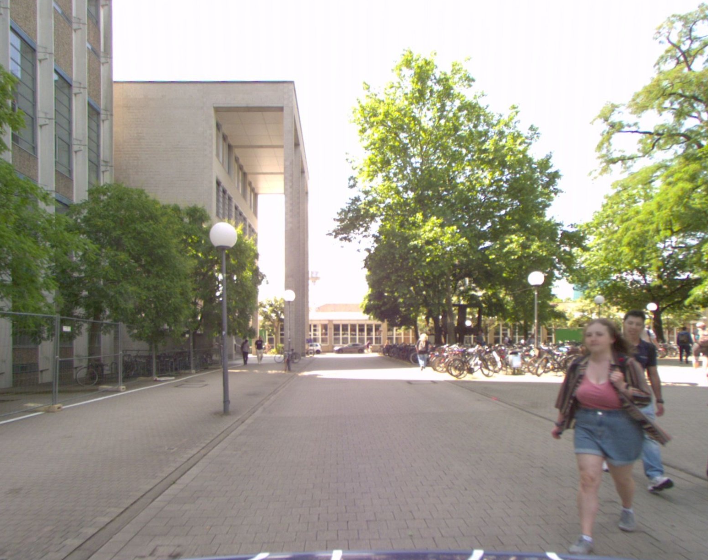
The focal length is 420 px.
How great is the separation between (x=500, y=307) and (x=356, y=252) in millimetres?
11642

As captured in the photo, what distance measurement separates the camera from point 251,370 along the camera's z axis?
69.8ft

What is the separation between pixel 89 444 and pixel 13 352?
15.8m

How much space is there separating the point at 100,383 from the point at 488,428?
13.8 meters

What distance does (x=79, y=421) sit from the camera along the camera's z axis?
7.71 metres

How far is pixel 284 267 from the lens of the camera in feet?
92.1

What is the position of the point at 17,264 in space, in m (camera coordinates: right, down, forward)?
(-7.12, -0.31, 8.66)

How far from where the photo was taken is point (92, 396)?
11.1 m

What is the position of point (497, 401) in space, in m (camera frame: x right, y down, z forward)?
(3.51, 2.99, 10.03)

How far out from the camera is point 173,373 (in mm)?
19611

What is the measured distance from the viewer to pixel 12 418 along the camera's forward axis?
25.8 feet

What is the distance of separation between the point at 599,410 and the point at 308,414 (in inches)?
269

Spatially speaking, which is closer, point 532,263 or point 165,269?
point 165,269

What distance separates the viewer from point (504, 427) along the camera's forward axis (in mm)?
7320

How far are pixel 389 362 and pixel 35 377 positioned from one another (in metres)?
19.2

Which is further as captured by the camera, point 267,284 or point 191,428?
point 267,284

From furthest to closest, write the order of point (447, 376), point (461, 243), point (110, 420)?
point (461, 243), point (447, 376), point (110, 420)

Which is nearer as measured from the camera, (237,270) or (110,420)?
(110,420)

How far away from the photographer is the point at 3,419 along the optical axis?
7786 millimetres

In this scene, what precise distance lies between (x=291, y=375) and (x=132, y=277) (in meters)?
7.88

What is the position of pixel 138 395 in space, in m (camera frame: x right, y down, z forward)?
(-6.23, 3.33, 11.43)

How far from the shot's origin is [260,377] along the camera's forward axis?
678 inches

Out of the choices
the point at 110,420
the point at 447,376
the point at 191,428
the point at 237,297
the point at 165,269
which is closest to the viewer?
the point at 191,428
